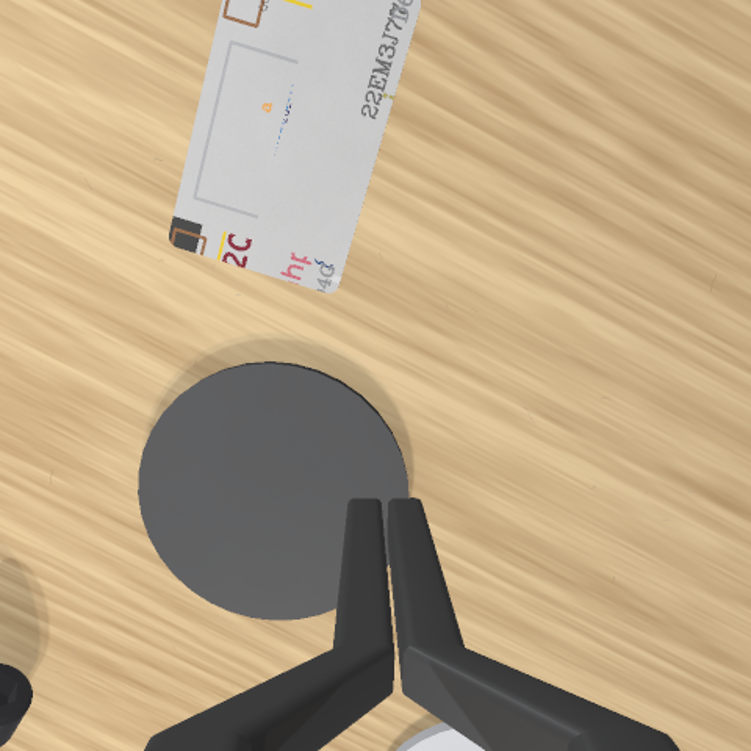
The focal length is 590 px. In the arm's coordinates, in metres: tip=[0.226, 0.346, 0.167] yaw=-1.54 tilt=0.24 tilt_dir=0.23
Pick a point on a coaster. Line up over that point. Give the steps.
Coaster: at (265, 485)
Where the gripper would land: (380, 396)
Gap right in the picture ~ -0.037 m
Gap up in the picture ~ -0.029 m
Picture right, in the arm's axes = (cos(yaw), sin(yaw)) = (cos(-1.54), sin(-1.54)) = (0.031, -1.000)
Picture up, in the arm's axes = (-sin(yaw), cos(yaw)) = (1.000, 0.031)
Move = gap right * picture right + gap up * picture up = -0.037 * (0.031, -1.000) + (-0.029) * (1.000, 0.031) = (-0.030, 0.036) m
New position = tip + move = (0.226, 0.346) + (-0.030, 0.036) = (0.196, 0.382) m
Length of the move = sqrt((-0.030)**2 + 0.036**2) = 0.047 m
Already lined up (within 0.02 m)? 0.047 >= 0.02, so no
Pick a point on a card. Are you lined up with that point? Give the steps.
Card: at (290, 133)
Where the gripper would land: (380, 396)
Gap right in the picture ~ -0.027 m
Gap up in the picture ~ 0.079 m
Picture right, in the arm's axes = (cos(yaw), sin(yaw)) = (cos(-1.54), sin(-1.54)) = (0.031, -1.000)
Picture up, in the arm's axes = (-sin(yaw), cos(yaw)) = (1.000, 0.031)
Move = gap right * picture right + gap up * picture up = -0.027 * (0.031, -1.000) + 0.079 * (1.000, 0.031) = (0.078, 0.029) m
New position = tip + move = (0.226, 0.346) + (0.078, 0.029) = (0.304, 0.375) m
Length of the move = sqrt(0.078**2 + 0.029**2) = 0.083 m
Lined up (within 0.02 m)? 0.083 >= 0.02, so no
